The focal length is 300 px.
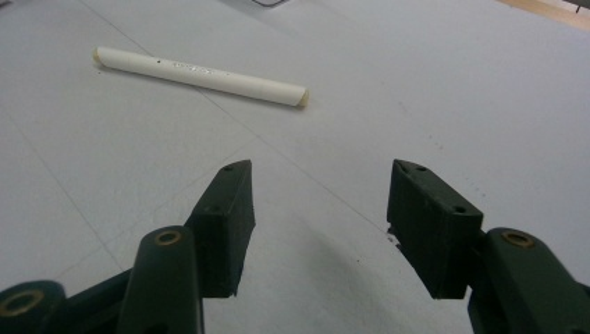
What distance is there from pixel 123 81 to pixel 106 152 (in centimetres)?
6.1

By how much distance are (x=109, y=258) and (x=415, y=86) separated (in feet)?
0.69

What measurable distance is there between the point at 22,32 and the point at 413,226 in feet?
0.98

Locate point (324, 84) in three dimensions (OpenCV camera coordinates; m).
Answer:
(0.022, -0.057, 0.208)

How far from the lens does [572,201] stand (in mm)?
162

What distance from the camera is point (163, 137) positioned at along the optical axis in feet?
0.56

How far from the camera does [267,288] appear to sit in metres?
0.12

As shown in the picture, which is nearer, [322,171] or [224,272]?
[224,272]

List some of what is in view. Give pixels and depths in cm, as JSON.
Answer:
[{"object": "white marker", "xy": [201, 75], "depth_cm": 19.1}]

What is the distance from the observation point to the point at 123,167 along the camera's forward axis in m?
0.16

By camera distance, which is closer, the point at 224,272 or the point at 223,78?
the point at 224,272

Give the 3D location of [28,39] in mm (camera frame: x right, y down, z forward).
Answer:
(-195, -94, 221)

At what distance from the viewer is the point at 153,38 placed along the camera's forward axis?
0.756ft

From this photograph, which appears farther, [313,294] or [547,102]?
[547,102]

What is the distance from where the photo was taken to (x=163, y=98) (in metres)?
0.19

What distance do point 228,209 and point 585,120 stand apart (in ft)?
0.82

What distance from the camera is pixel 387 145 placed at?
0.18 metres

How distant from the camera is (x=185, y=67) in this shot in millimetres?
192
